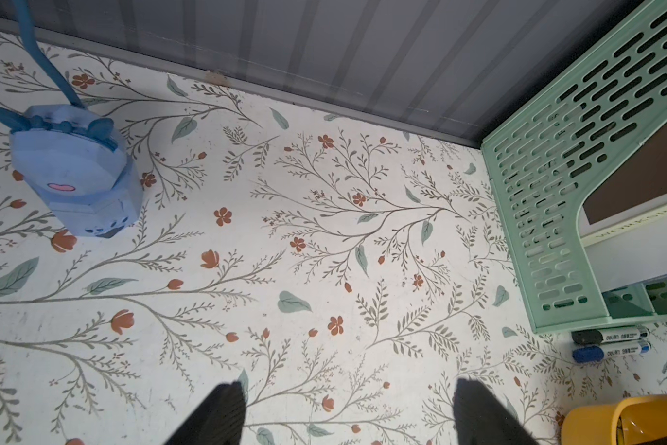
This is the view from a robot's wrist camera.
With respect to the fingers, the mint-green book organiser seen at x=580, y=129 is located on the right.
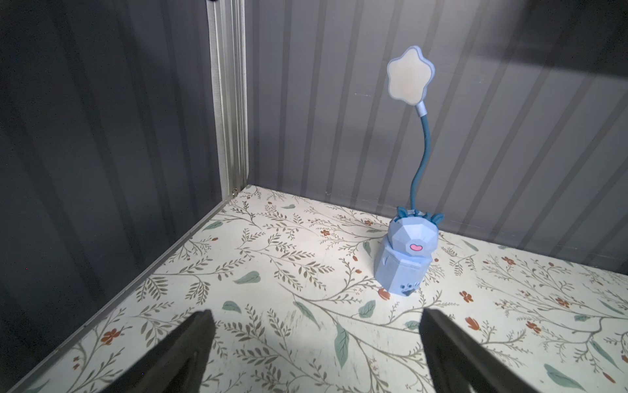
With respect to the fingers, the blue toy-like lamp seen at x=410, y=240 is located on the right.
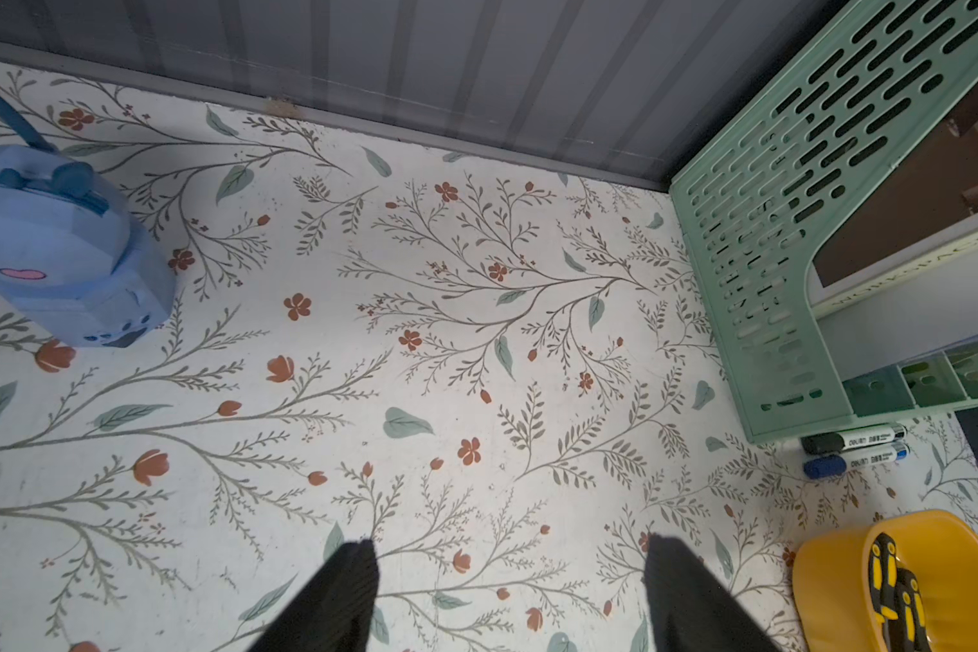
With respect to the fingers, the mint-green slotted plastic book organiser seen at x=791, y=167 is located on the right.
